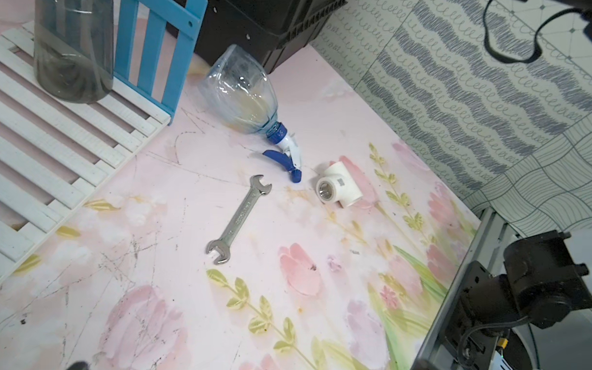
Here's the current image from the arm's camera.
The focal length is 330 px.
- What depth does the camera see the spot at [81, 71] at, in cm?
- 32.9 centimetres
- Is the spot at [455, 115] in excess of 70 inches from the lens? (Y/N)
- N
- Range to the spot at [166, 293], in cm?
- 30.6 centimetres
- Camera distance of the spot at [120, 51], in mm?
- 386 millimetres
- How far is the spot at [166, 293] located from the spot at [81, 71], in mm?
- 242 millimetres
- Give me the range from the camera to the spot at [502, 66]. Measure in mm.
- 689 millimetres
